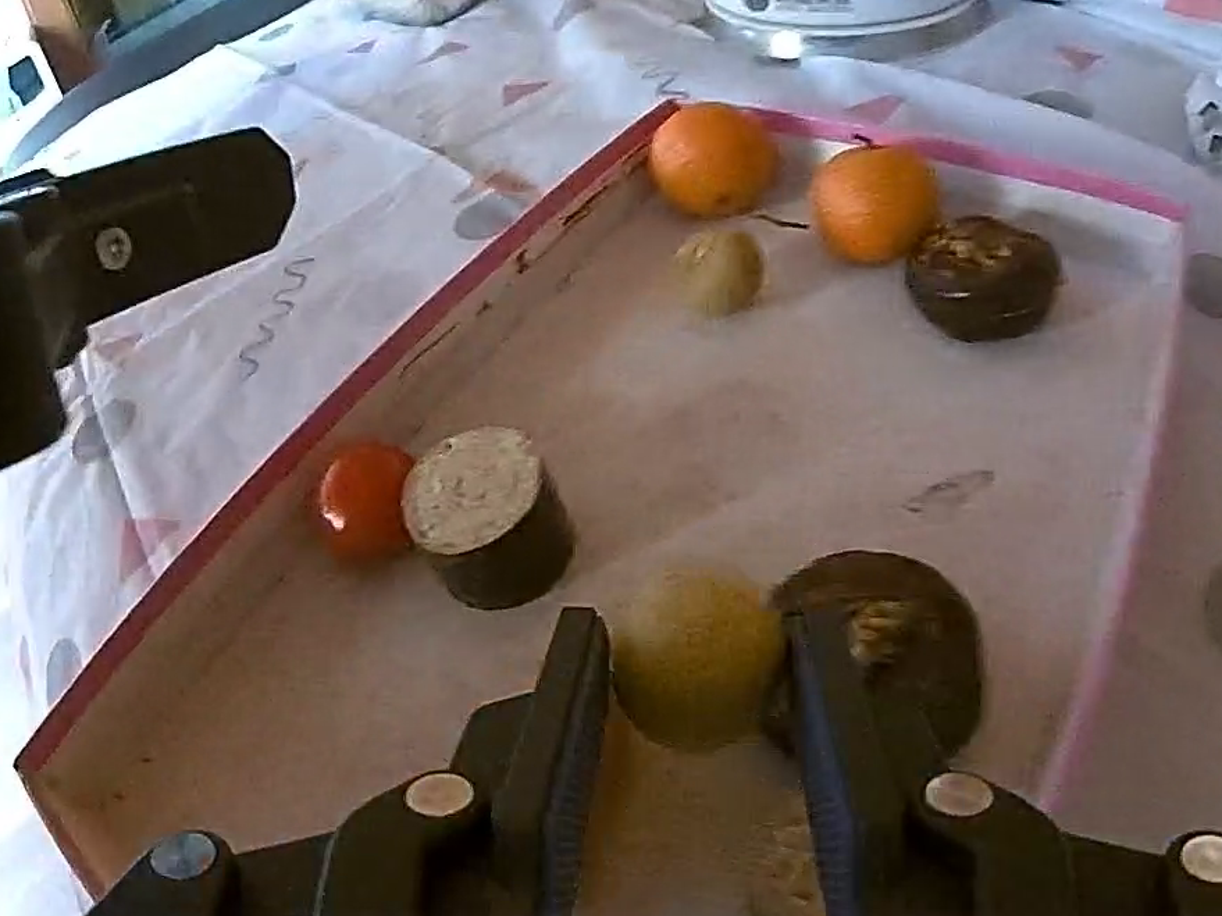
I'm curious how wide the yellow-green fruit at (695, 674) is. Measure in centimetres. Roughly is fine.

2

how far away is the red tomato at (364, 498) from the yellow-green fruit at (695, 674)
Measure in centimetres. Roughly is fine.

12

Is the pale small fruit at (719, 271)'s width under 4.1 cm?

Yes

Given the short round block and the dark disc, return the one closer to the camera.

dark disc

